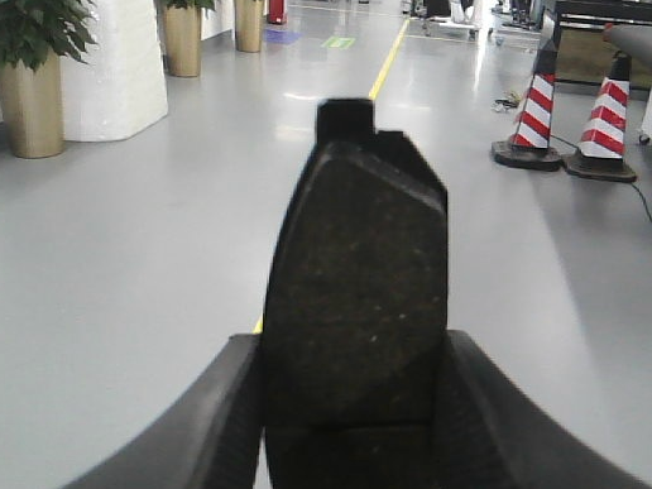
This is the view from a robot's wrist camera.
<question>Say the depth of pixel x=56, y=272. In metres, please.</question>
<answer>roughly 2.1 metres</answer>
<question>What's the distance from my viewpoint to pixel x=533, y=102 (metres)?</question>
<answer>roughly 3.4 metres</answer>
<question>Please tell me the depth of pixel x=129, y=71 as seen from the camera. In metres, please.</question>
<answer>roughly 3.4 metres</answer>
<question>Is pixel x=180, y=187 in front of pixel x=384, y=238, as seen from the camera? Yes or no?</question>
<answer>no</answer>
